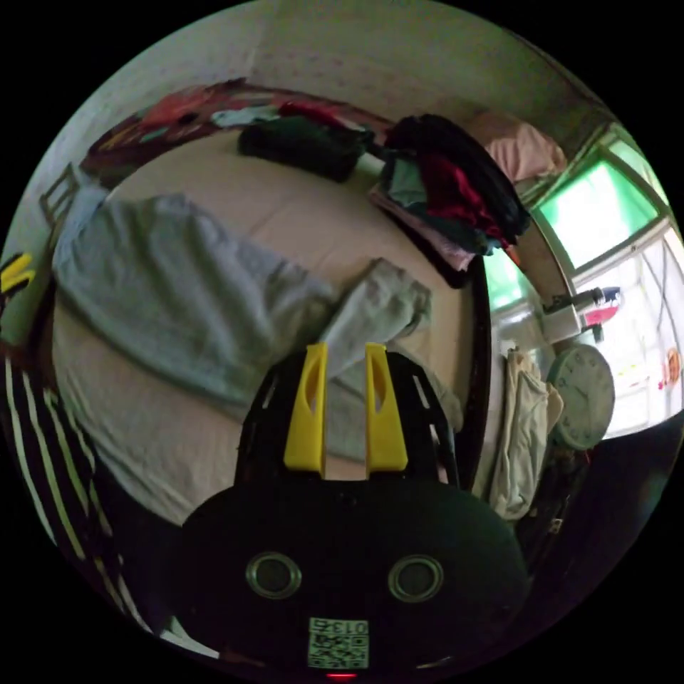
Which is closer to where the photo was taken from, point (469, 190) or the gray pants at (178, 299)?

gray pants at (178, 299)

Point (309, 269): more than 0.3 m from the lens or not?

Yes

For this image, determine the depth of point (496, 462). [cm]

41

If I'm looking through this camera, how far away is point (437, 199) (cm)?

42

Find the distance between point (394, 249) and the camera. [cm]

56

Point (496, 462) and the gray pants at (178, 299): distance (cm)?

85

